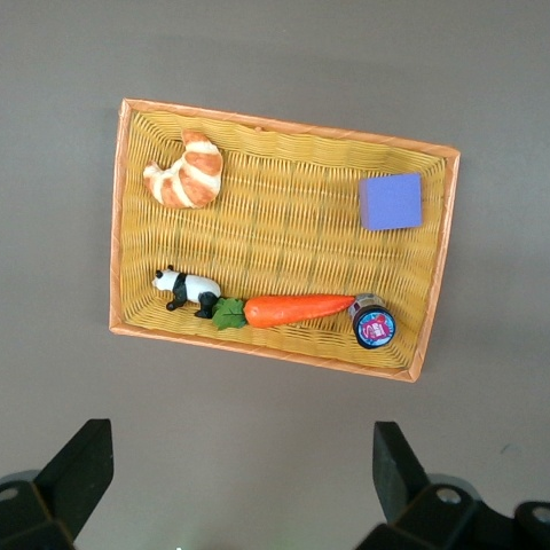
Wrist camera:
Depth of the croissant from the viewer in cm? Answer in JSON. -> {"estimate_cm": 53}
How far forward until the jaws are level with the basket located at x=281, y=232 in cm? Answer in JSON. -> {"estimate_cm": 43}
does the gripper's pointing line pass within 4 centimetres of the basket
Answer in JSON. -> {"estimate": false}
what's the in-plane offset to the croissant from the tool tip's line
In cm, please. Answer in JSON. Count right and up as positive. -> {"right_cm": -9, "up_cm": 14}
